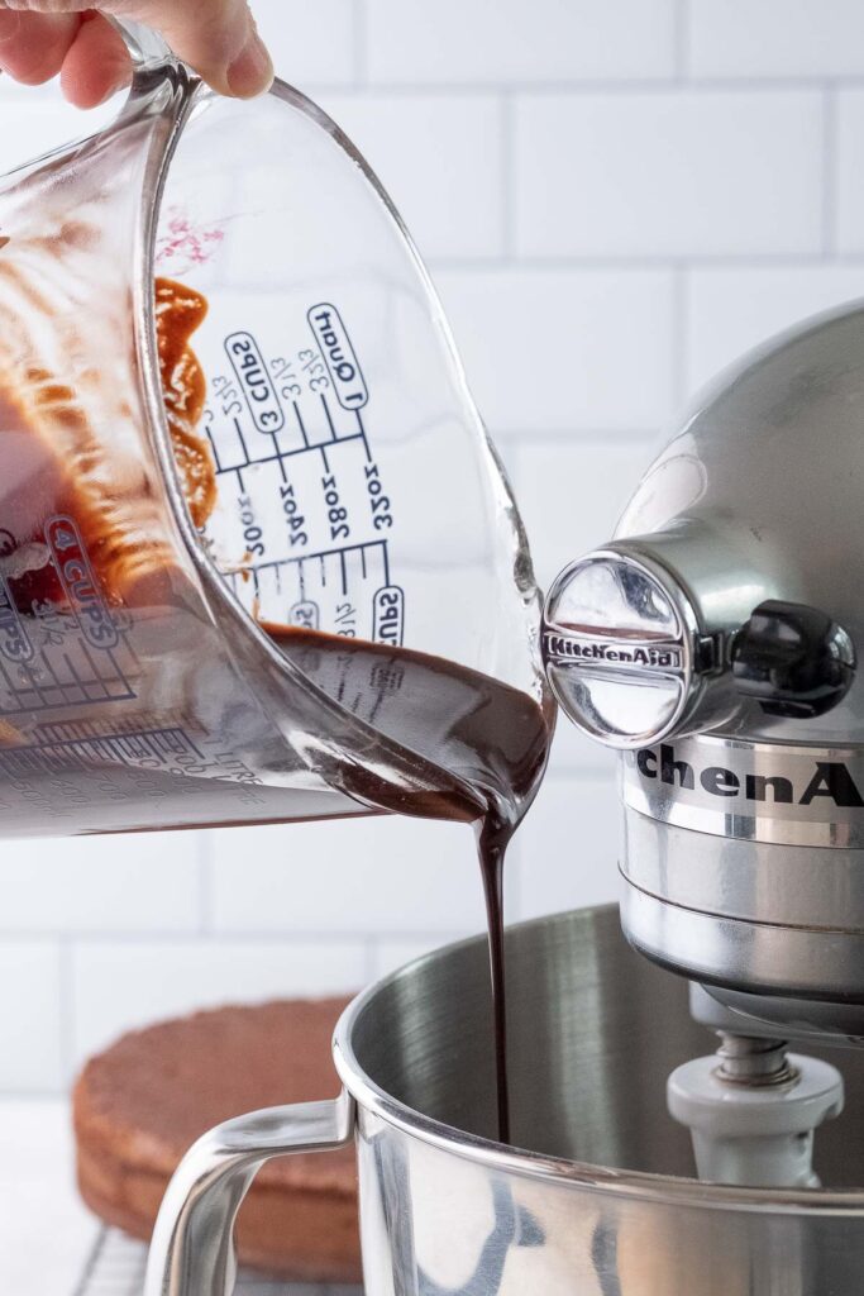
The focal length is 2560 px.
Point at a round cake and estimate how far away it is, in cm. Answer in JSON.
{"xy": [204, 1095], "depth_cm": 101.7}
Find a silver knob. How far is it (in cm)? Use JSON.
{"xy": [626, 648], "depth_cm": 66.7}
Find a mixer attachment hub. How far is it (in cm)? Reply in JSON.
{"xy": [754, 1111], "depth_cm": 76.4}
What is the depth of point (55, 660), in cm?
71.3
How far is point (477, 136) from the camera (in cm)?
133.3
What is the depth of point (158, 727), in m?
0.71
